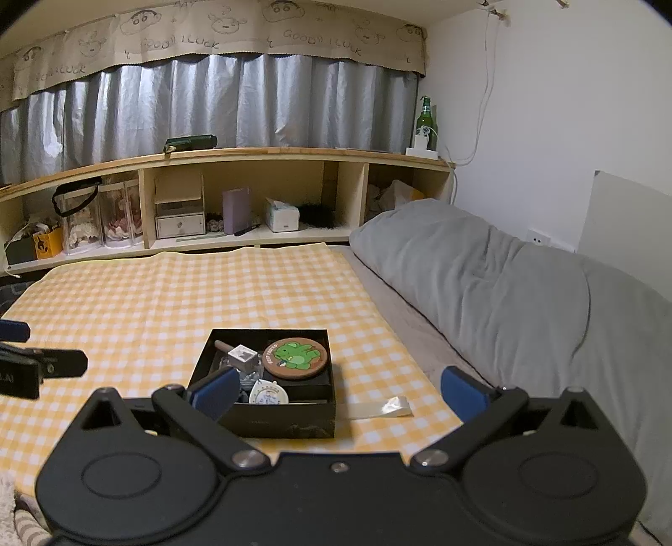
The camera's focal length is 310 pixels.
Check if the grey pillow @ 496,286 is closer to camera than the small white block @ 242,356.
no
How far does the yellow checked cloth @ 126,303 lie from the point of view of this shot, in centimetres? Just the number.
60.6
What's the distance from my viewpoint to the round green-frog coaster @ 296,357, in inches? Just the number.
17.8
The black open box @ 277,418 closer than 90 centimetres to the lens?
yes
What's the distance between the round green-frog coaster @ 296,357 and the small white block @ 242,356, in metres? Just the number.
0.083
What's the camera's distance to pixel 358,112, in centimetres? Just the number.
111.3
